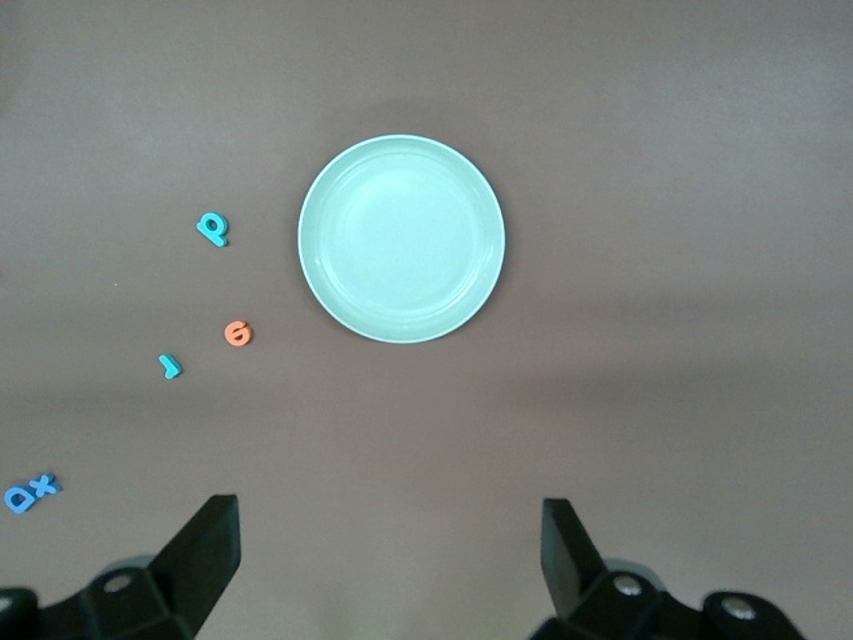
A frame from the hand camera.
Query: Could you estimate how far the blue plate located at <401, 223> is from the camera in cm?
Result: 51.0 cm
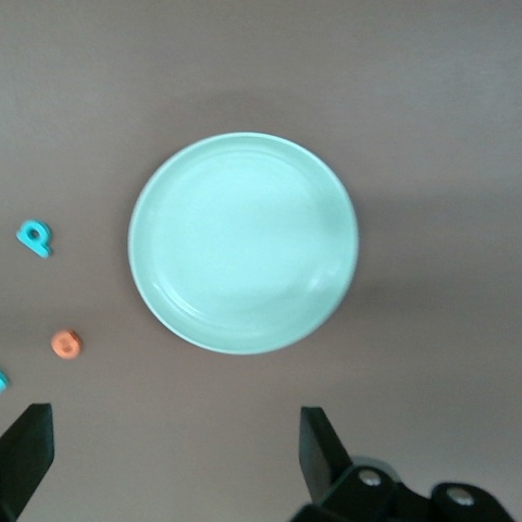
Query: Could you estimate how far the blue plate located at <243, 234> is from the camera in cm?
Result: 38.5 cm
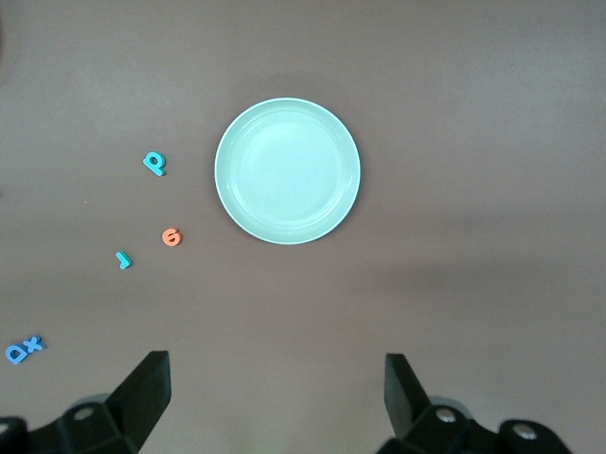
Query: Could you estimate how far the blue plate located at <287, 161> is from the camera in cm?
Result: 51.5 cm
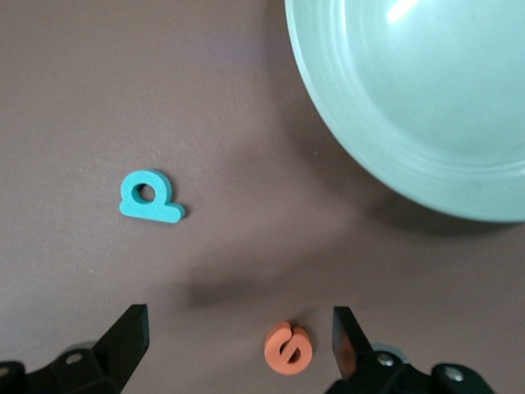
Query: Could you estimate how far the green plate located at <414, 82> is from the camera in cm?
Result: 15.4 cm
